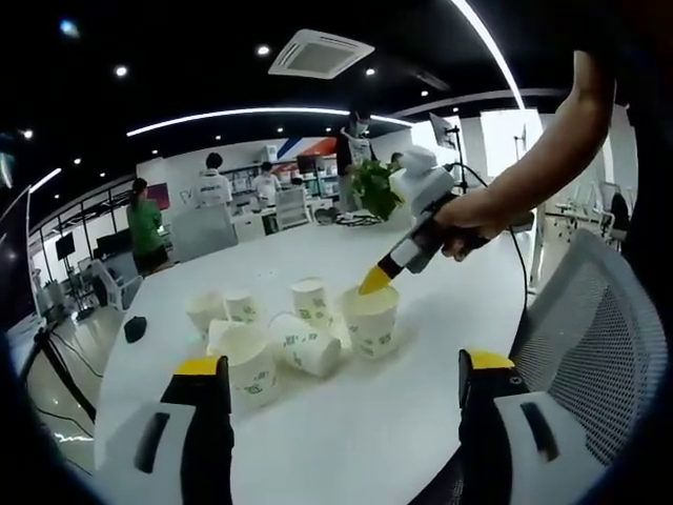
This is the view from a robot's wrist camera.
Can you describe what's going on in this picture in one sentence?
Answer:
In a busy office, a hand holds a yellow-tipped gripper device over a group of paper cups on a white table, while several people stand or work in the background.
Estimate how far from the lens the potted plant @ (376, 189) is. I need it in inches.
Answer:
Its depth is about 32.6 inches.
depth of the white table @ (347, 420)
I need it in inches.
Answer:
I'd estimate 7.4 inches.
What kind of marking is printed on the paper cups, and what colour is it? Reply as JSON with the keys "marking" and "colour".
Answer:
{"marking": "small printed designs", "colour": "green"}
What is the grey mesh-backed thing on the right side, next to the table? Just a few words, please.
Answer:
An office chair
